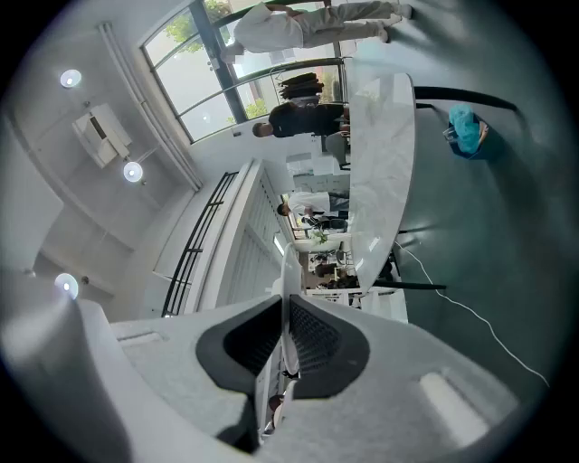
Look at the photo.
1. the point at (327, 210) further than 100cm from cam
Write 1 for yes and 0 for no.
1
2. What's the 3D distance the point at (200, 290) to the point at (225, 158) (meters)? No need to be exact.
Around 3.58m.
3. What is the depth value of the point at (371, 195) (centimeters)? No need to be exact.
Around 60cm.
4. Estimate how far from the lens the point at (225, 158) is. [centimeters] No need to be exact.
Around 359cm.
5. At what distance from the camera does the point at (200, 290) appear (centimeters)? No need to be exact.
Around 170cm.
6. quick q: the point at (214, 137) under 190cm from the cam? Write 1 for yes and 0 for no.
0
